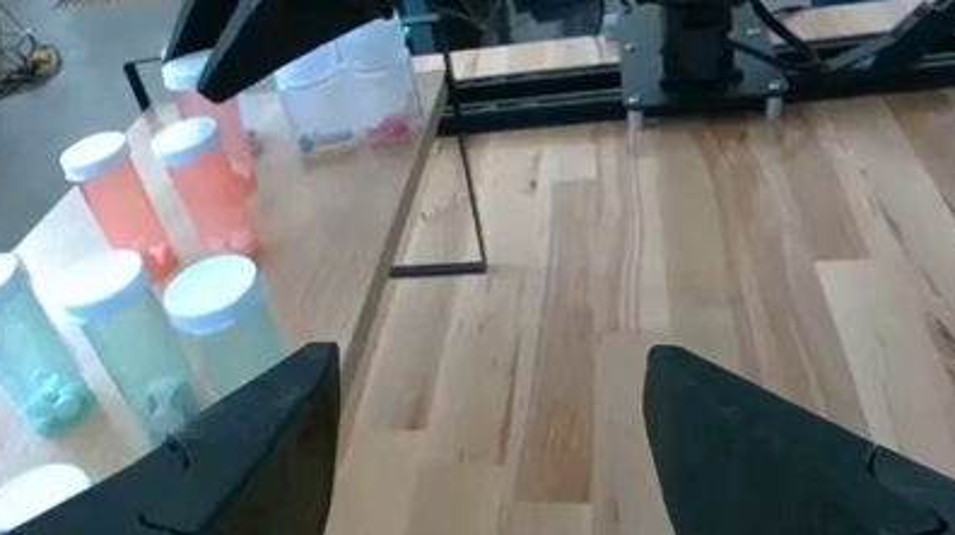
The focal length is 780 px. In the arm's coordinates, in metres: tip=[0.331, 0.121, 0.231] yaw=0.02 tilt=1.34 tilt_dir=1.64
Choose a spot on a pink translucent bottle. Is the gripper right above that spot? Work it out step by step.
Pink translucent bottle: at (186, 145)
Going straight down, the gripper lands: below the picture
Offset right in the picture ≈ -0.117 m
Offset up in the picture ≈ 0.194 m
Picture right, in the arm's axes = (cos(yaw), sin(yaw)) = (cos(0.02), sin(0.02)) = (1.000, 0.020)
Picture up, in the arm's axes = (-sin(yaw), cos(yaw)) = (-0.020, 1.000)
Move = offset right × picture right + offset up × picture up = -0.117 × (1.000, 0.020) + 0.194 × (-0.020, 1.000) = (-0.121, 0.192) m
New position = tip + move = (0.331, 0.121) + (-0.121, 0.192) = (0.210, 0.313) m
Length of the move = √((-0.121)² + 0.192²) = 0.227 m
Lined up (within 0.02 m)? 0.227 ≥ 0.02, so no
